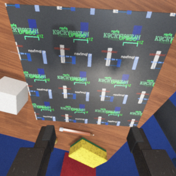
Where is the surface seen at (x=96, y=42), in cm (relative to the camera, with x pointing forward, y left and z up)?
(18.5, -1.4, 7.2)

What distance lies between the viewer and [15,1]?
178 millimetres

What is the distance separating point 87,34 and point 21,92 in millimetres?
170

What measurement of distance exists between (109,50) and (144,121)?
0.707 ft

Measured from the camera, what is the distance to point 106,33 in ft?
0.581

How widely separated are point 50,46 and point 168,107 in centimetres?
47.9

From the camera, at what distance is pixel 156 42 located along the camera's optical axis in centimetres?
18.1

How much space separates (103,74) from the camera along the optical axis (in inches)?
8.42

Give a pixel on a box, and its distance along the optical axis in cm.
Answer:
[91, 60], 20.1 cm

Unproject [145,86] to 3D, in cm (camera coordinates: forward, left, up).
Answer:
(22.3, -11.1, 0.3)

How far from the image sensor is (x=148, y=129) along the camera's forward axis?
4.228 feet

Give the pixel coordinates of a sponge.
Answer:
(88,152)

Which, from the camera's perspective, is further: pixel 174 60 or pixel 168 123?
pixel 168 123

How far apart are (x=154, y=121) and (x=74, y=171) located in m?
1.143

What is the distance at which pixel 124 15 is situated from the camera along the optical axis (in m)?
0.164

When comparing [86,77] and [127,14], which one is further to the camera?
[86,77]

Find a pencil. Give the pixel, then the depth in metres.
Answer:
(75, 131), 0.328 metres

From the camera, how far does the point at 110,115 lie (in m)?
0.269

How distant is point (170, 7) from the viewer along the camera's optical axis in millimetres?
173

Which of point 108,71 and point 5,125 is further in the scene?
point 5,125

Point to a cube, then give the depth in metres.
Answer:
(8,95), 0.213 metres
